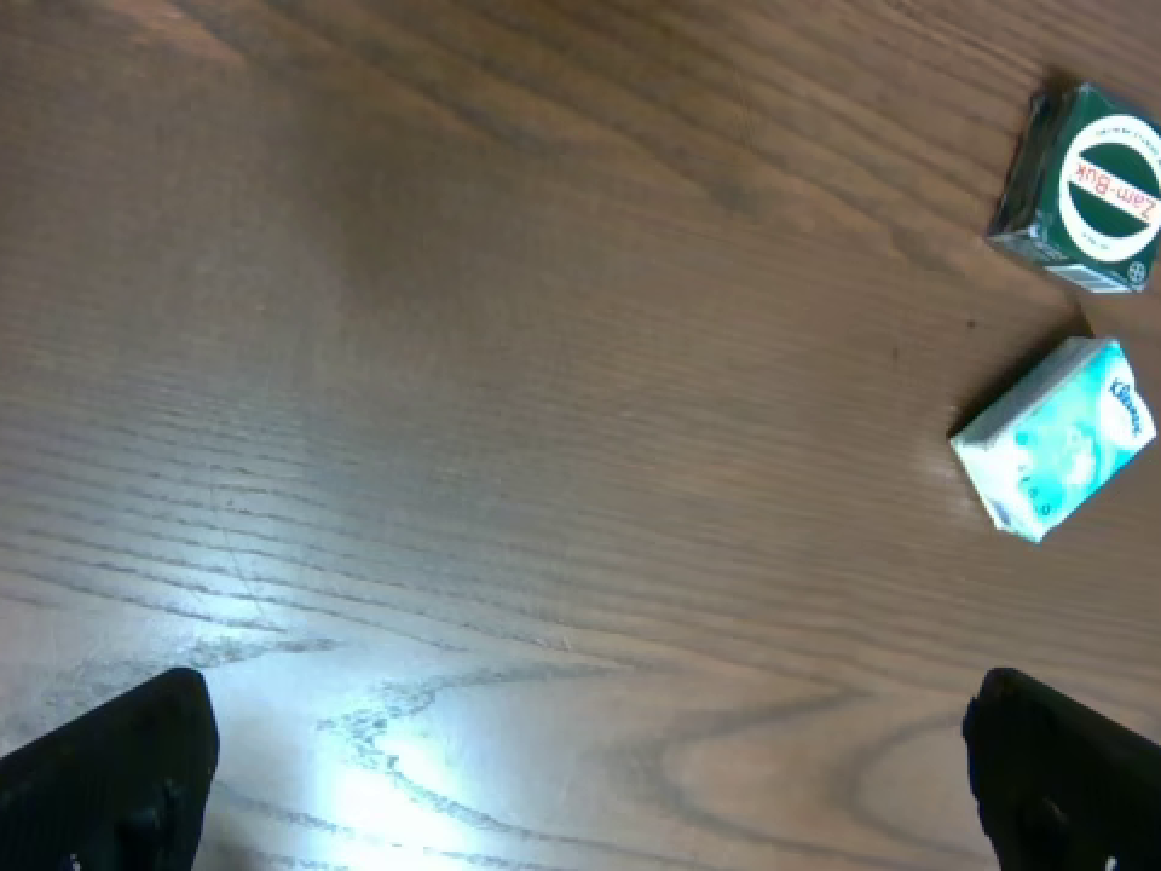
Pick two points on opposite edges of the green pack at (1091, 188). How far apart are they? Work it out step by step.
Actual span ≈ 6.7 cm
Opposite edges: (1059, 274), (1124, 104)
Apparent span = √((1124 − 1059)² + (274 − 104)²) = 182 px
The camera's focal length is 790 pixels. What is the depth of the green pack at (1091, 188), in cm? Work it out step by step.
Depth = focal length × actual span ÷ apparent span = 790 × 6.7 ÷ 182 = 29.1 cm
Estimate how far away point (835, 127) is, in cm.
30.1
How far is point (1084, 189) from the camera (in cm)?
30.4
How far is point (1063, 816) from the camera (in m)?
0.074
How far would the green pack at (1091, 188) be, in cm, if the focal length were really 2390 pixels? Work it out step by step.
Depth = focal length × actual span ÷ apparent span = 2390 × 6.7 ÷ 182 = 88.0 cm
